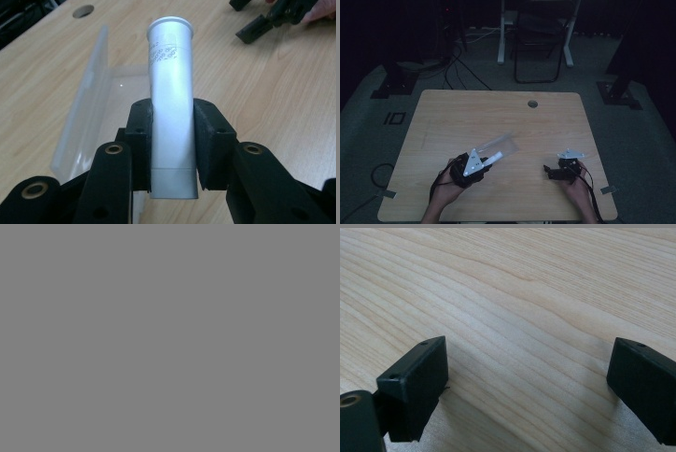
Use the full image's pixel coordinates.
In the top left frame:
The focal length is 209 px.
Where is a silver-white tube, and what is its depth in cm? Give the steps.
Position in the image: (170, 91)
Edge pixels: (152, 108), (192, 107)
Size in pixels = √((192 − 152)² + (108 − 107)²) = 40 px
Actual size ≈ 1.9 cm
Depth = focal length × actual size / size in pixels = 209 × 1.9 / 40 = 9.9 cm
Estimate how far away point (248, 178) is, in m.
0.061
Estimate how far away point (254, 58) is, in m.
0.276
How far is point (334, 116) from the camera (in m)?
0.211
